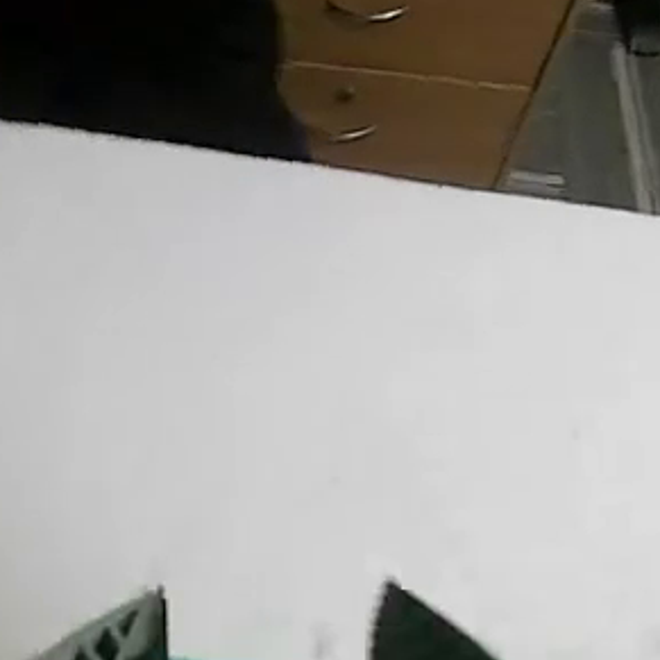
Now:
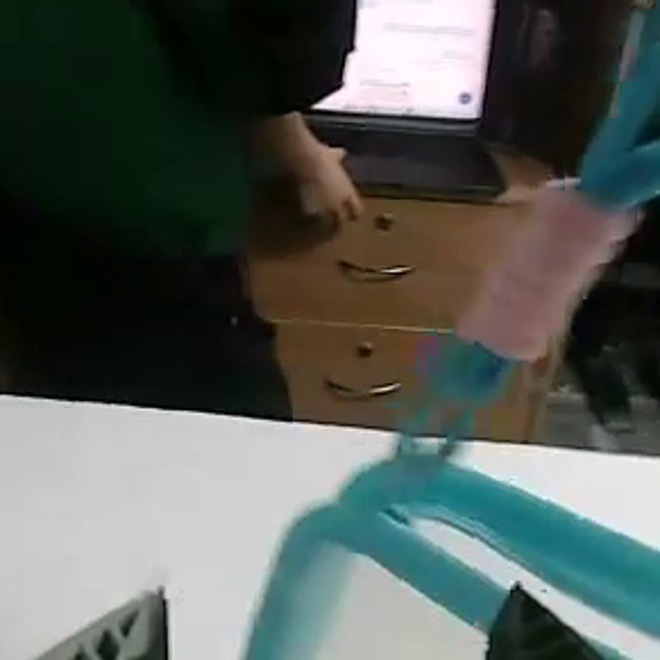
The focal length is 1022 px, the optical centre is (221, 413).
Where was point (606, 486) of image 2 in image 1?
[641, 258]
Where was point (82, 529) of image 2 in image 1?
[34, 312]
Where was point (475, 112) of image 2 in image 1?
out of view
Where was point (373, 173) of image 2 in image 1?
out of view
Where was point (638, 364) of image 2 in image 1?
out of view
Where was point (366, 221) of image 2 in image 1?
out of view
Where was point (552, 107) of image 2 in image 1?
out of view
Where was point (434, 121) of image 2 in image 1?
out of view
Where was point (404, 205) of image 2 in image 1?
out of view
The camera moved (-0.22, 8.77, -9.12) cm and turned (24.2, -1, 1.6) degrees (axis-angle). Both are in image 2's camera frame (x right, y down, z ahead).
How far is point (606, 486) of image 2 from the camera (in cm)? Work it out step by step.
In image 1: (641, 258)
Lens distortion: small
Without the rotation = (641, 258) rotated by (-24.2, 1, -1.6) degrees = (674, 686)
Disparity in y = 686 - 486 = 200 px
Pixels from centre = 686 - 413 = 273 px
Depth = (focal length * move down - pixels from centre * move ahead) / disparity = (1022 * 8.77 - 273 * (-9.12)) / 200 = (8962.94 - (-2489.76)) / 200 = 11452.7 / 200 = 57.3 cm
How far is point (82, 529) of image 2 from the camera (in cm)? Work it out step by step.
In image 1: (34, 312)
Lens distortion: small
Without the rotation = (34, 312) rotated by (-24.2, 1, -1.6) degrees = (47, 761)
Disparity in y = 761 - 529 = 232 px
Pixels from centre = 761 - 413 = 348 px
Depth = (focal length * move down - pixels from centre * move ahead) / disparity = (1022 * 8.77 - 348 * (-9.12)) / 232 = (8962.94 - (-3173.76)) / 232 = 12136.7 / 232 = 52.3 cm
